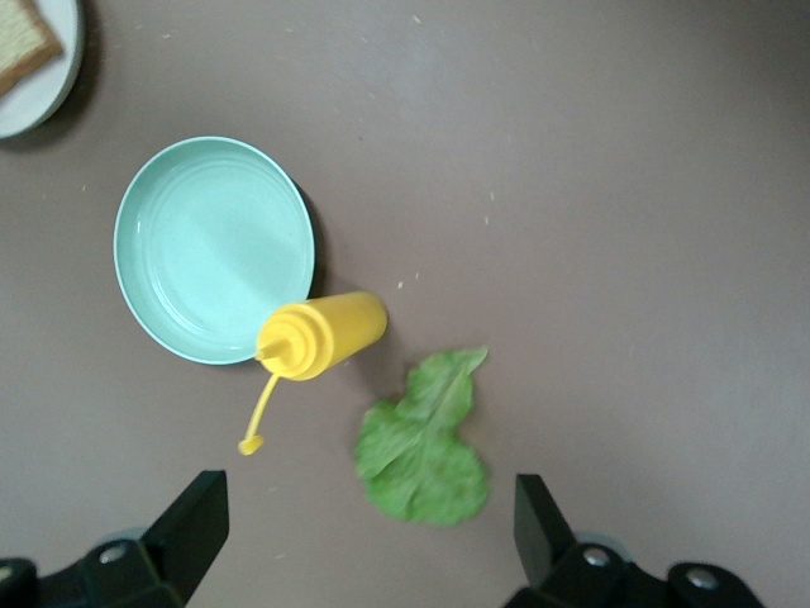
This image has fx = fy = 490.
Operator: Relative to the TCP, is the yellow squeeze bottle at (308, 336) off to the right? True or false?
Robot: False
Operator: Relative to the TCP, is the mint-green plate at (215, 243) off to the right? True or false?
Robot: False
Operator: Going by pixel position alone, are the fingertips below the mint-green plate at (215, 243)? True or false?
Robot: True
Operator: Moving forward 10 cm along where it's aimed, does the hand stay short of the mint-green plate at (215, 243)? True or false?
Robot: True
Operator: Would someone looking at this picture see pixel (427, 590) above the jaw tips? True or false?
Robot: False
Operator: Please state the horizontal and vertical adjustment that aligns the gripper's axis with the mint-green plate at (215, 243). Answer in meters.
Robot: Left: 0.162 m, then up: 0.083 m
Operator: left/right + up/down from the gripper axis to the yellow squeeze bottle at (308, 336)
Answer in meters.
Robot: Left: 0.046 m, then up: 0.028 m
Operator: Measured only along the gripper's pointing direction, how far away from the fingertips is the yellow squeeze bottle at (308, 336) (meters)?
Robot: About 0.123 m
